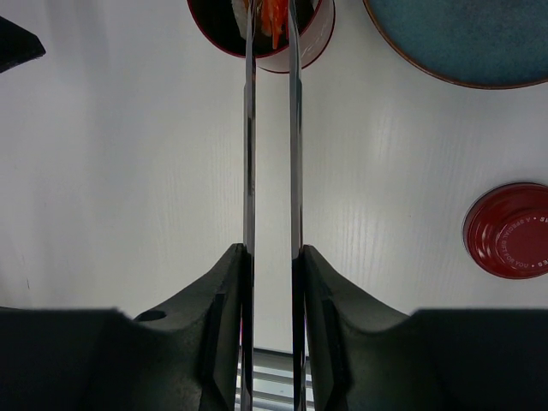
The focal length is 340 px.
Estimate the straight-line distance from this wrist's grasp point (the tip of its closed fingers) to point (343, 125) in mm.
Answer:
184

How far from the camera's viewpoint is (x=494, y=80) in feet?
0.787

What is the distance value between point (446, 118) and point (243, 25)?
17.9 cm

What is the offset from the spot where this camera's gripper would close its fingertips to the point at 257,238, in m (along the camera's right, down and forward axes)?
(-0.019, 0.011, 0.197)

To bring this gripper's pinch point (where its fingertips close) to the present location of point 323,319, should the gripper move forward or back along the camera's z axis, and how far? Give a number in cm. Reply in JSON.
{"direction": "back", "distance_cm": 6.6}

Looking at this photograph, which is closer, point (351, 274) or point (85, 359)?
point (85, 359)

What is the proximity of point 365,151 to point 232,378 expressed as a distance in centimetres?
24.0

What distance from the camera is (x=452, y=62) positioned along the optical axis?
0.804ft

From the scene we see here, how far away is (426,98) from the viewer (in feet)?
0.906

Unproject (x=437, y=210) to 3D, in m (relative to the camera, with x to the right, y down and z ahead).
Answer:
(0.144, 0.001, 0.300)

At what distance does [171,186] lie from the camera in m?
0.349

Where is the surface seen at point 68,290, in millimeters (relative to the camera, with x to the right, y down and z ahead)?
(-268, 104, 424)

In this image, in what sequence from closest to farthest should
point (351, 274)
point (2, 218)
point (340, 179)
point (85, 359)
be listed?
point (85, 359) → point (340, 179) → point (351, 274) → point (2, 218)

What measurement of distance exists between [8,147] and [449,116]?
46.2 centimetres

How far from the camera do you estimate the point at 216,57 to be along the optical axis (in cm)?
30.2

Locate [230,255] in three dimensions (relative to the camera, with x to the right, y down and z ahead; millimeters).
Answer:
(-18, 18, 129)

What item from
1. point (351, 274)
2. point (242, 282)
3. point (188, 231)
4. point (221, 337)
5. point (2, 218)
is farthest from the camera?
point (2, 218)

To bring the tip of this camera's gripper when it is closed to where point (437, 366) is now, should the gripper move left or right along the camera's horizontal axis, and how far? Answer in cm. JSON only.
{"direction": "right", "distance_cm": 1.7}

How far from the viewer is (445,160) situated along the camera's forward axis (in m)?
0.287

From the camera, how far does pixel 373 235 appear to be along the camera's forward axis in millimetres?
319

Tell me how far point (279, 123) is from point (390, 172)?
4.32 inches

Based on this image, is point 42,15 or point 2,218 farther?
point 2,218

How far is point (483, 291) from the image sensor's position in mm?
313

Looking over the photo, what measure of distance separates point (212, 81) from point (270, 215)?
0.137 m

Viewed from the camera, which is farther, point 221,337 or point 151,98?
point 151,98

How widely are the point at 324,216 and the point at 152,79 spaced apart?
21.1cm

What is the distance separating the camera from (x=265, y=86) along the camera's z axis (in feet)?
0.985
